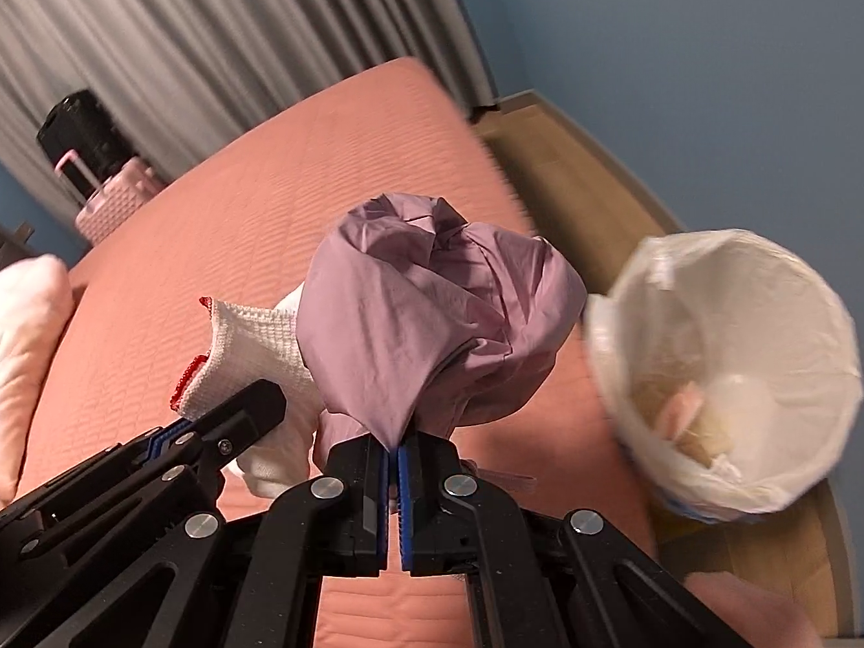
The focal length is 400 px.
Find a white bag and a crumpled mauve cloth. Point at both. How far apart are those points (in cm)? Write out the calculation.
White bag: pixel (725, 368), depth ≈ 35.9 cm
Crumpled mauve cloth: pixel (428, 318), depth ≈ 11.2 cm
Offset across the image ≈ 40.1 cm
Depth offset = 35.9 - 11.2 = 24.7 cm
Distance = sqrt(offset across the image^2 + depth offset^2) = sqrt(40.1^2 + 24.7^2) = 47.1 cm
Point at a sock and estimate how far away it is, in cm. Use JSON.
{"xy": [255, 349], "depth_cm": 15.2}
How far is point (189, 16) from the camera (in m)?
1.141
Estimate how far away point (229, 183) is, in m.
0.918
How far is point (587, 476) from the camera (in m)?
0.245
